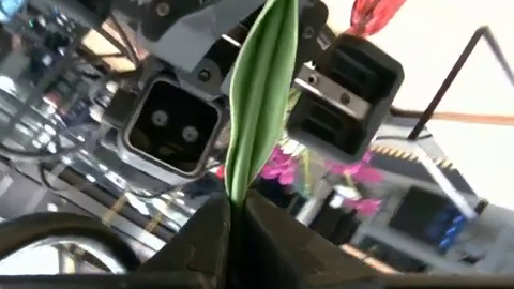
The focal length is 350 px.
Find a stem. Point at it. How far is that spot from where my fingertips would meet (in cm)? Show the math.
Where the fingertips would meet: at (238, 207), depth ≈ 11.0 cm
Stem: at (263, 69), depth ≈ 10.1 cm
Ahead = object depth - fingertip depth = 10.1 - 11.0 = -0.9 cm
Right of the fingertips ≈ 0.7 cm
Down from the fingertips ≈ -4.2 cm
Distance = √(ahead² + right² + down²) = √((-0.9)² + 0.7² + (-4.2)²) = 4.4 cm
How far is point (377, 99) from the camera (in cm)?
18.5
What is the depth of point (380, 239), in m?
3.505
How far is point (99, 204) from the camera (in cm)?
441.5
